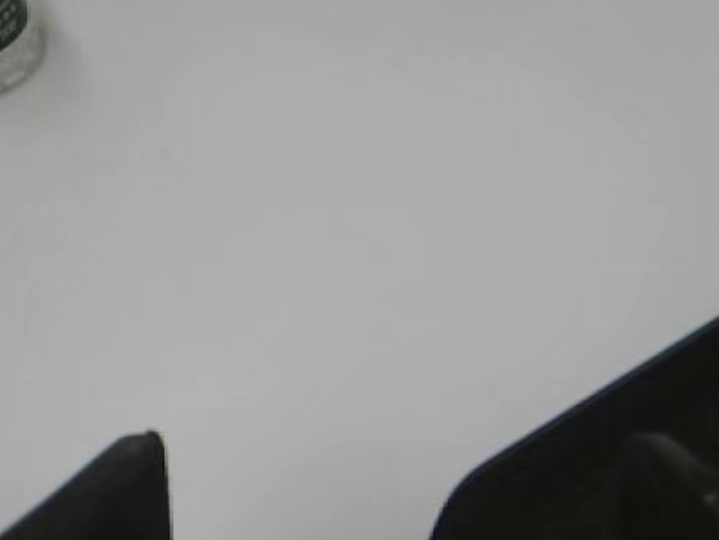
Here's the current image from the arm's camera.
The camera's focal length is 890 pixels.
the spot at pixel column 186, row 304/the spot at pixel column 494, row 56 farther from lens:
the spot at pixel column 494, row 56
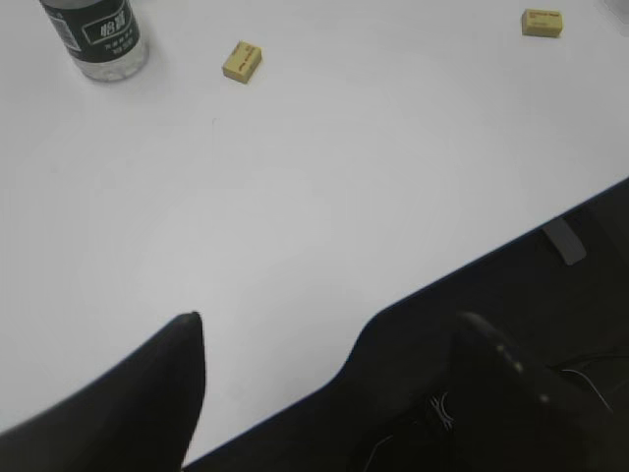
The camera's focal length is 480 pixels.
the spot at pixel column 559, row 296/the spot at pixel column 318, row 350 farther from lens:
the spot at pixel column 559, row 296
